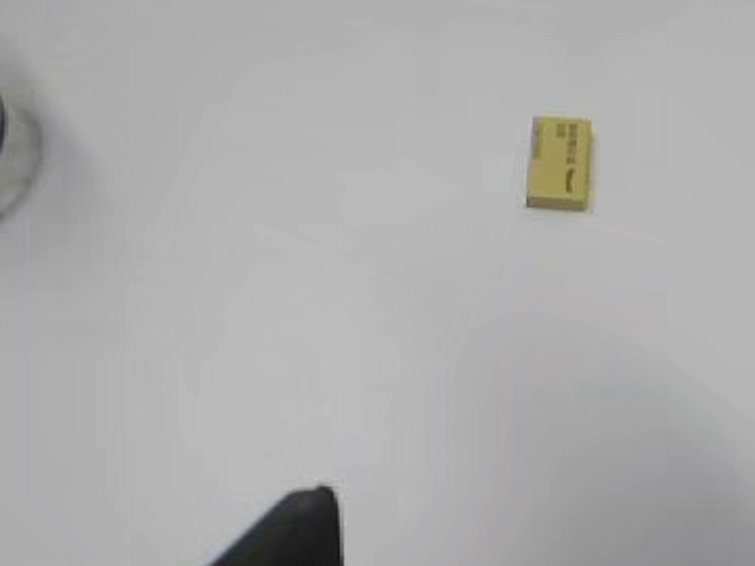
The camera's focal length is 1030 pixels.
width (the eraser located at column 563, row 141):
21 mm.
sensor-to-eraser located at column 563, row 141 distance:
364 mm.
